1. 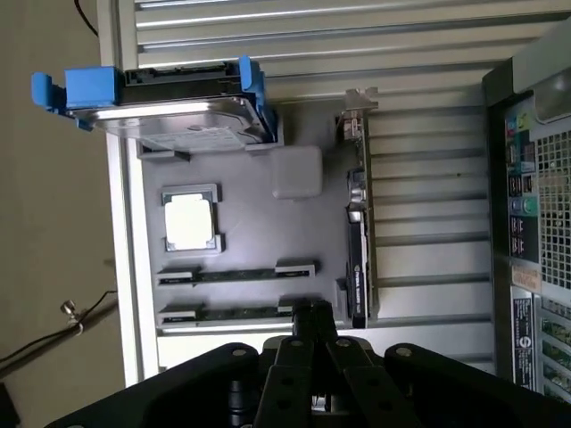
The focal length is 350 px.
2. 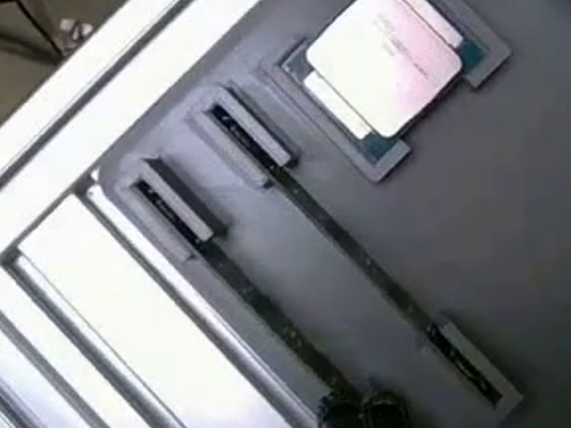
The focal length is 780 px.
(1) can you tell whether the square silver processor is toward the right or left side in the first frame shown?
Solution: left
